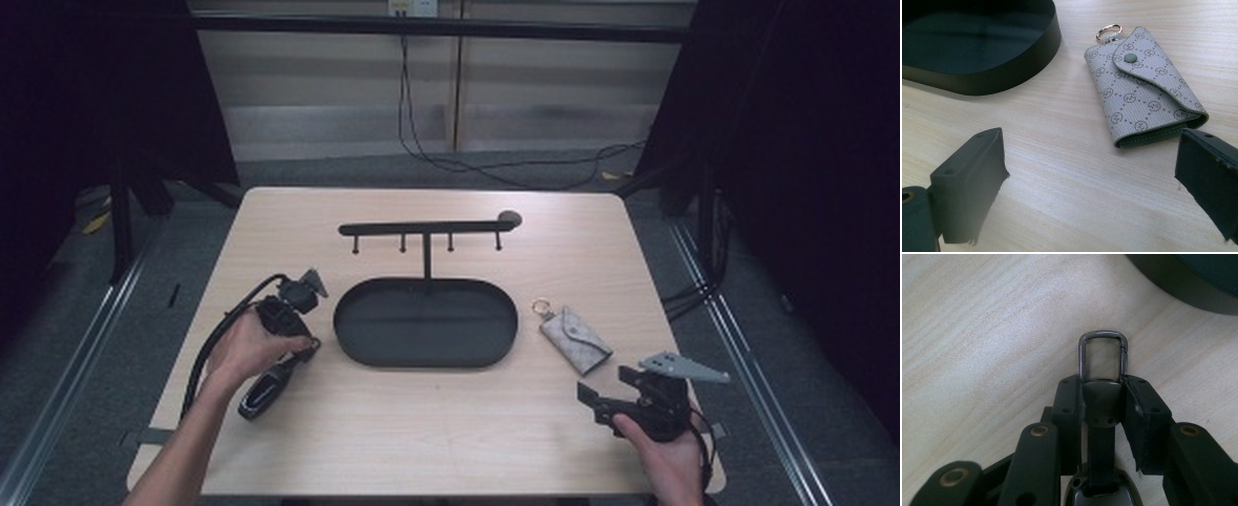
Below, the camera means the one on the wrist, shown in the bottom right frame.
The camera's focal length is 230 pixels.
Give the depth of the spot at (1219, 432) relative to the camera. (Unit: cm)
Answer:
11 cm
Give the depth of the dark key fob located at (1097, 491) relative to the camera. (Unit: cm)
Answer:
9 cm
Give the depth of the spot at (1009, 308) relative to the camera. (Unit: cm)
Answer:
10 cm
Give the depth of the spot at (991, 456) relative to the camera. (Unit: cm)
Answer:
12 cm
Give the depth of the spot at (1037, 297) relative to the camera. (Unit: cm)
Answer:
10 cm
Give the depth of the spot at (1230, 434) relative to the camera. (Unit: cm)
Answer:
11 cm
